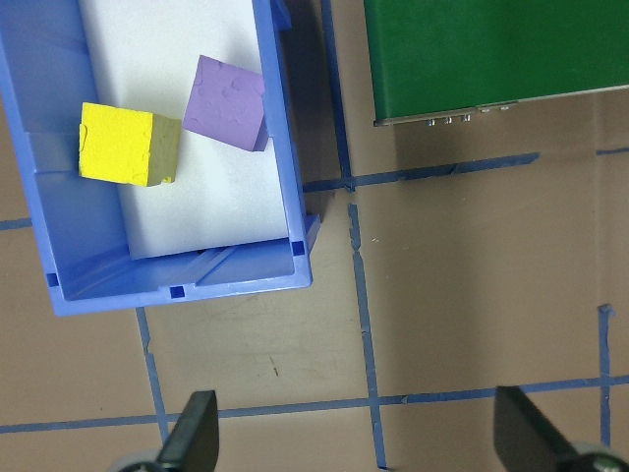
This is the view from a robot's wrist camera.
the yellow block near [127, 145], width
Report lengths in millimeters.
Answer:
Best guess: 82 mm.
Estimate the camera's range to the yellow block near [127, 145]. Report lengths in millimeters.
Answer:
The camera is 367 mm from the yellow block near [127, 145].
